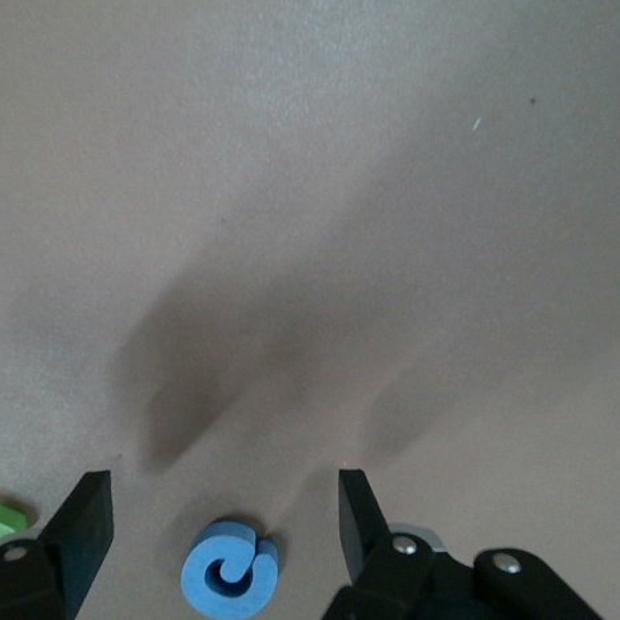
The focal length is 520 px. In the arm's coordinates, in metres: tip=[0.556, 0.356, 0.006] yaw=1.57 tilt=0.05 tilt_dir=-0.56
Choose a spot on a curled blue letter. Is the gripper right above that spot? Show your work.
Curled blue letter: pixel (230, 573)
Going straight down, the gripper lands at: (226, 474)
Gap right in the image: about 0.001 m
Gap up in the image: about -0.033 m
Image right, in the arm's axes = (cos(yaw), sin(yaw)) = (cos(1.57), sin(1.57)) = (0.001, 1.000)
Image up, in the arm's axes = (-sin(yaw), cos(yaw)) = (-1.000, 0.001)
Move = gap right * image right + gap up * image up = 0.001 * (0.001, 1.000) + (-0.033) * (-1.000, 0.001) = (0.033, 0.001) m
Target = tip + move = (0.556, 0.356) + (0.033, 0.001) = (0.589, 0.357) m
Distance to move = sqrt(0.033^2 + 0.001^2) = 0.033 m
Lined up (within 0.02 m)? 0.033 >= 0.02, so no
